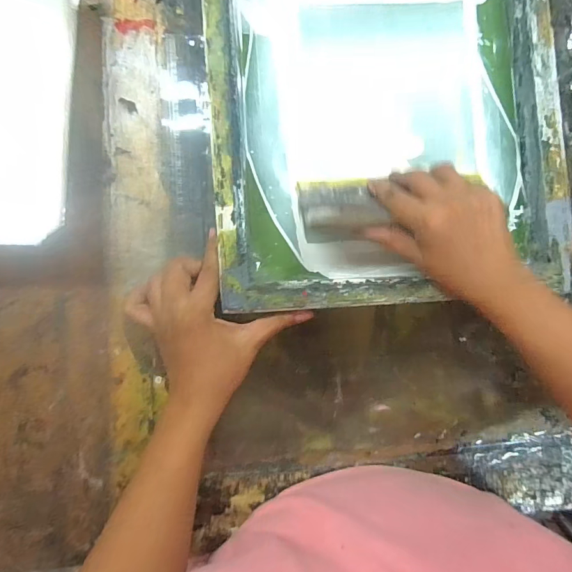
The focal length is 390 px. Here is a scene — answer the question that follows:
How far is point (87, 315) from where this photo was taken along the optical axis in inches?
16.70

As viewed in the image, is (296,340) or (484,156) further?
(296,340)

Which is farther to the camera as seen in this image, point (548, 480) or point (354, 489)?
point (548, 480)

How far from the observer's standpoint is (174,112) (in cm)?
40.7

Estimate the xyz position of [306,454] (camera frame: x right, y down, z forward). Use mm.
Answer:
(31, 205, 495)

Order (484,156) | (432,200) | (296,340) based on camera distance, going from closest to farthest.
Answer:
(432,200)
(484,156)
(296,340)

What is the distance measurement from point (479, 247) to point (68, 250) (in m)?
0.397

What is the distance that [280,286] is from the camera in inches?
14.37

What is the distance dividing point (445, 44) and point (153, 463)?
1.667 ft

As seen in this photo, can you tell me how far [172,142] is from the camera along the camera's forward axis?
40.8 centimetres

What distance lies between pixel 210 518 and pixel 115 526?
93 mm

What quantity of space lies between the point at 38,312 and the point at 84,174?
14.4cm

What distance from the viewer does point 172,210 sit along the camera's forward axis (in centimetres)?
41.2

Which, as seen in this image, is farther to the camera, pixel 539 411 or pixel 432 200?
pixel 539 411

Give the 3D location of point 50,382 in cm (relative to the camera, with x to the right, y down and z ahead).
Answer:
(-22.4, 9.1, 42.7)

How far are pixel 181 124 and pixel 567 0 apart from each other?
0.458m

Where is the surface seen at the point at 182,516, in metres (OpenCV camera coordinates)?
(-0.085, 0.199, 0.371)

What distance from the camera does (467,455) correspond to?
1.328 feet

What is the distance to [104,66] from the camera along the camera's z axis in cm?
41.1

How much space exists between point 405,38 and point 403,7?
34 millimetres

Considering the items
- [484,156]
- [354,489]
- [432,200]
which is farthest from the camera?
[484,156]

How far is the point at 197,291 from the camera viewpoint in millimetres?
369

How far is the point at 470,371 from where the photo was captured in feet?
1.666
